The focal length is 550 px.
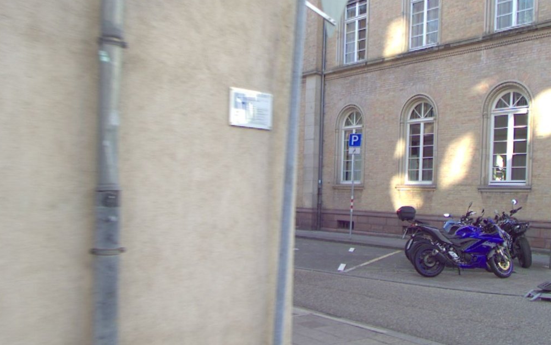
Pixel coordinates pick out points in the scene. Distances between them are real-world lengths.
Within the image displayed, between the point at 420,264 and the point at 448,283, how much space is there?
31.5 inches

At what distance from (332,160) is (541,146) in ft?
25.6

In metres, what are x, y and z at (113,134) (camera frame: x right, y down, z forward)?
(-0.76, -0.17, 2.62)

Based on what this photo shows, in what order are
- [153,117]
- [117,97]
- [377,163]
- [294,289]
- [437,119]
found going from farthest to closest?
[377,163] > [437,119] > [294,289] > [153,117] > [117,97]

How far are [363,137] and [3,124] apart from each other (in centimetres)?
1730

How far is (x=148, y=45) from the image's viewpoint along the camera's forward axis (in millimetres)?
2899

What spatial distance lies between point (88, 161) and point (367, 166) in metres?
16.9

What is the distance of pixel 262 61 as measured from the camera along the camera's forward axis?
11.0 ft

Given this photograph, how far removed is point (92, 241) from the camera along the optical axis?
8.75 ft

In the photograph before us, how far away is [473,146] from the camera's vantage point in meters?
15.8

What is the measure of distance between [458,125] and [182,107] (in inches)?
573

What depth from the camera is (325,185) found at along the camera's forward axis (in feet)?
67.5

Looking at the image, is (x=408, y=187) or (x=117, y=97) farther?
(x=408, y=187)

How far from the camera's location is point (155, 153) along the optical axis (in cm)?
292

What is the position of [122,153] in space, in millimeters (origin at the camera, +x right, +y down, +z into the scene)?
(-776, -93, 2799)

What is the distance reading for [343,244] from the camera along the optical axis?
16.1m

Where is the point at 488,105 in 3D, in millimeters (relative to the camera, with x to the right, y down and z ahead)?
(6094, -1830, 15560)

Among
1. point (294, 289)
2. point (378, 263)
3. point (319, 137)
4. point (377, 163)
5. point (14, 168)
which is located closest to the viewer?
point (14, 168)

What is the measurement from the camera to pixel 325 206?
2062 centimetres

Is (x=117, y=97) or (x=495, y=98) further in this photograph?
(x=495, y=98)

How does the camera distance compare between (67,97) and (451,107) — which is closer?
(67,97)

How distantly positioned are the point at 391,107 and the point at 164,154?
16088 millimetres

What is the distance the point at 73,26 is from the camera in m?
2.65
